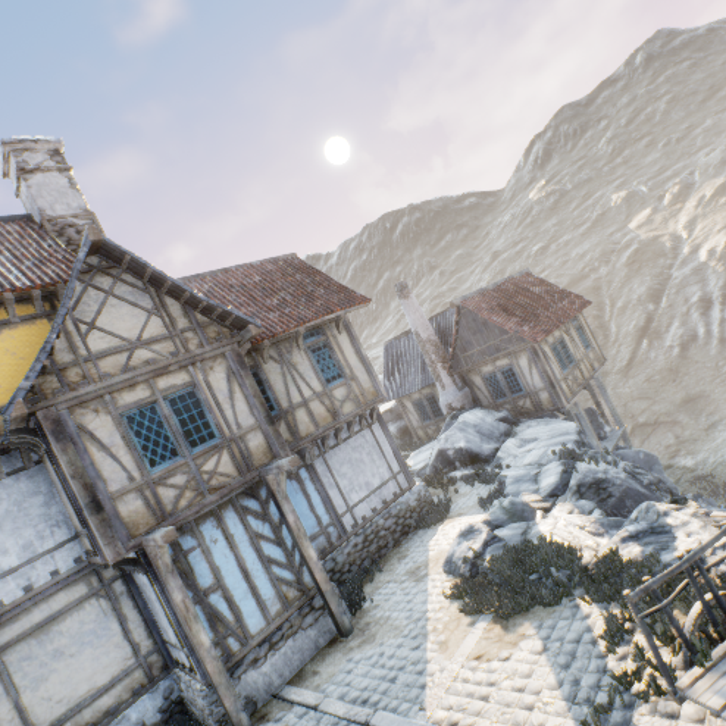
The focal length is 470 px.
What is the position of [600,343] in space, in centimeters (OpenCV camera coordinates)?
(2354, -193, 4567)

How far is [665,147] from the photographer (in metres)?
75.3

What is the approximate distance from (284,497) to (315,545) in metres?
3.07

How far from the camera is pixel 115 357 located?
9.74 m

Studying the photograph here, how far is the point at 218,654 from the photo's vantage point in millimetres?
9312

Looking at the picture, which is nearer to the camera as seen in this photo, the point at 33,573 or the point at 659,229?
the point at 33,573

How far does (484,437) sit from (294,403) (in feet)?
27.2

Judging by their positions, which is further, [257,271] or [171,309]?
[257,271]

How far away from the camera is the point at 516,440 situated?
1648cm

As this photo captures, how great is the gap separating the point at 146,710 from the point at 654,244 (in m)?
60.1

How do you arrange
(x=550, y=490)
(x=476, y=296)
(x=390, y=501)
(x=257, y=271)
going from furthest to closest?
(x=476, y=296), (x=257, y=271), (x=390, y=501), (x=550, y=490)

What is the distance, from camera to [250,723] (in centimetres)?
879

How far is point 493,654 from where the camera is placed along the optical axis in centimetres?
754

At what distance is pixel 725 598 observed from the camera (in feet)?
16.3

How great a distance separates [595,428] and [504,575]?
16.5 metres

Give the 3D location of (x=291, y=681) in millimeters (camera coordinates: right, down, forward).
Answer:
(-1445, 6543, 9760)

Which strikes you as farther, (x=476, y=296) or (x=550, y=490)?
(x=476, y=296)

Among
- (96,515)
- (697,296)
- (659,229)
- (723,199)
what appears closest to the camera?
(96,515)

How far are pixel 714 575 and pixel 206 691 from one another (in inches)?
354

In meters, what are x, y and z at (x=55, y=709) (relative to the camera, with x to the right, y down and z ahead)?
(-5.89, 6.64, 9.28)

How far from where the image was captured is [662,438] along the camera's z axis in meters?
31.9

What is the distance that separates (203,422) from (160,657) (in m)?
5.33

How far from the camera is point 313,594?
10.7 metres
